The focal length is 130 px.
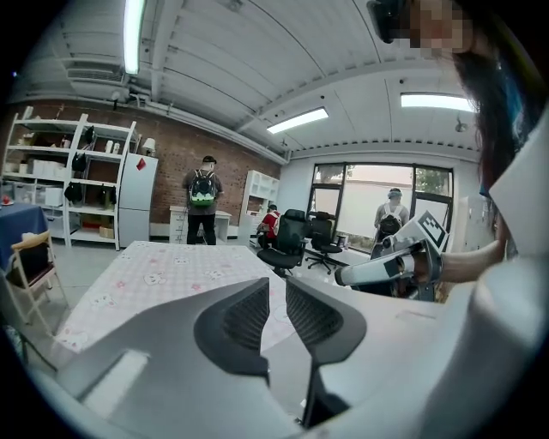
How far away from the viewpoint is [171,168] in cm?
201.3

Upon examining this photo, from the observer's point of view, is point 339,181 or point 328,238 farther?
point 339,181

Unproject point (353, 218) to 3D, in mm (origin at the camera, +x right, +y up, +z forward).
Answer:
(1832, -54, 2710)

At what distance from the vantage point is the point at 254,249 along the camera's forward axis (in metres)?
2.724

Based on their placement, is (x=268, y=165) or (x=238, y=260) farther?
(x=268, y=165)

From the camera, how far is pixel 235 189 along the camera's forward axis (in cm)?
303.4

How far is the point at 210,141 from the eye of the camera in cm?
239.2

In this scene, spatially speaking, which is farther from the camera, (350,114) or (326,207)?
(326,207)

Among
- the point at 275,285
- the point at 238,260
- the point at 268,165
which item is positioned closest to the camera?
the point at 275,285

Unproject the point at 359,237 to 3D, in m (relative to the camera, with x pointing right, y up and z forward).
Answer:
(1.942, -0.504, 2.608)

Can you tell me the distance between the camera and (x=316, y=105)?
1608 mm

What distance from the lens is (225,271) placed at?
53.5cm

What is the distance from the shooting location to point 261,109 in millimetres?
1901

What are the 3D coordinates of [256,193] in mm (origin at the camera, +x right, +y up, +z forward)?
(-466, 569, 3186)

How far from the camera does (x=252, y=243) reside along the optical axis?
2.851 metres

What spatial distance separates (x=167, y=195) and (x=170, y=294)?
254.3 cm

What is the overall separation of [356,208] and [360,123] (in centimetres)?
178.8

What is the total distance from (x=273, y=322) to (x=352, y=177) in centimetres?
327.9

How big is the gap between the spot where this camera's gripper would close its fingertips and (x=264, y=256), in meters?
1.435

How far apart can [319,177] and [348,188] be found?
2.789ft

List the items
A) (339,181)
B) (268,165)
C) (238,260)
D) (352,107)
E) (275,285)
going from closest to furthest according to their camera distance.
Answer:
1. (275,285)
2. (238,260)
3. (352,107)
4. (339,181)
5. (268,165)

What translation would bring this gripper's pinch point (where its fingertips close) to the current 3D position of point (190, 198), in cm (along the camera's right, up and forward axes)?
(-112.4, 28.6, 142.7)

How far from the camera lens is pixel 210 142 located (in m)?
2.399

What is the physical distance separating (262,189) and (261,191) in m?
0.087

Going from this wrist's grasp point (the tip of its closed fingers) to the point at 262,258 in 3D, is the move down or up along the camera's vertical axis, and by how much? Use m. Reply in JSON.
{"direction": "down", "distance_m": 0.445}

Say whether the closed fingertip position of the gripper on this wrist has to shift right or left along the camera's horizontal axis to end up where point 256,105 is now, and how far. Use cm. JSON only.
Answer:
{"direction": "left", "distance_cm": 31.4}

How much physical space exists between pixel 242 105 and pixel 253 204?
7.467 feet
